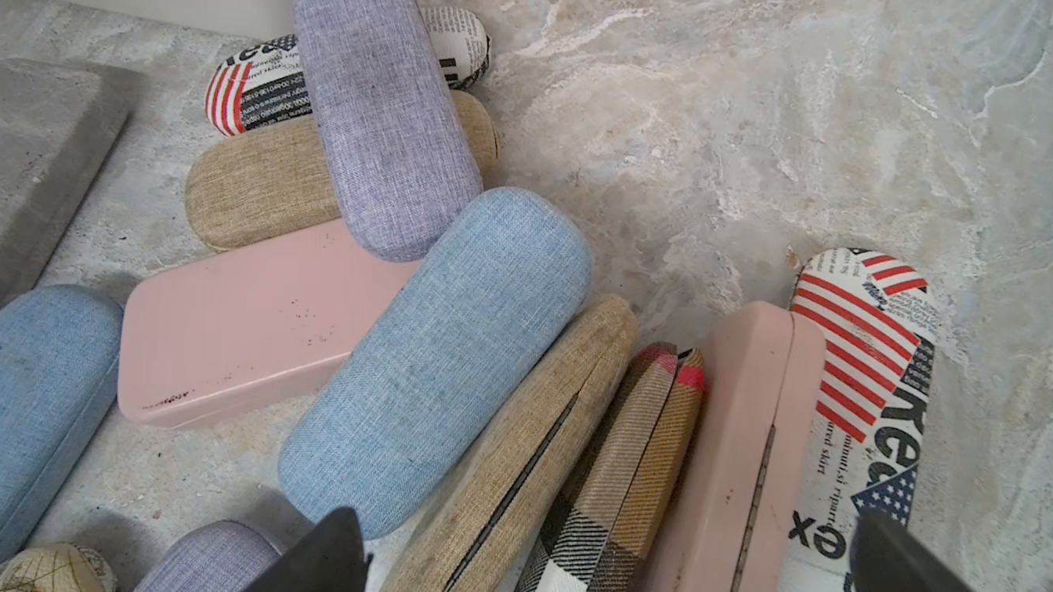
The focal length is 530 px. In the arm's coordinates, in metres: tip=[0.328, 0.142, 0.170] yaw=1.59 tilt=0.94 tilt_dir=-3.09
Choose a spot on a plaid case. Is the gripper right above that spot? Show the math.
Plaid case: at (604, 517)
Where the gripper would land: (613, 527)
Error right in the picture ~ -0.003 m
Error up in the picture ~ 0.003 m
Picture right, in the arm's axes = (cos(yaw), sin(yaw)) = (cos(1.59), sin(1.59)) = (-0.019, 1.000)
Picture up, in the arm's axes = (-sin(yaw), cos(yaw)) = (-1.000, -0.019)
Move = error right * picture right + error up * picture up = -0.003 * (-0.019, 1.000) + 0.003 * (-1.000, -0.019) = (-0.003, -0.003) m
Goal = tip + move = (0.328, 0.142) + (-0.003, -0.003) = (0.325, 0.139) m
Distance to move = sqrt((-0.003)**2 + (-0.003)**2) = 0.004 m
Lined up (within 0.02 m)? 0.004 < 0.02, so yes
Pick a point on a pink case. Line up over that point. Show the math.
Pink case: at (244, 327)
Where the gripper would land: (613, 527)
Error right in the picture ~ -0.173 m
Error up in the picture ~ 0.075 m
Picture right, in the arm's axes = (cos(yaw), sin(yaw)) = (cos(1.59), sin(1.59)) = (-0.019, 1.000)
Picture up, in the arm's axes = (-sin(yaw), cos(yaw)) = (-1.000, -0.019)
Move = error right * picture right + error up * picture up = -0.173 * (-0.019, 1.000) + 0.075 * (-1.000, -0.019) = (-0.072, -0.174) m
Goal = tip + move = (0.328, 0.142) + (-0.072, -0.174) = (0.256, -0.032) m
Distance to move = sqrt((-0.072)**2 + (-0.174)**2) = 0.188 m
Lined up before the move (within 0.02 m)? 0.188 >= 0.02, so no
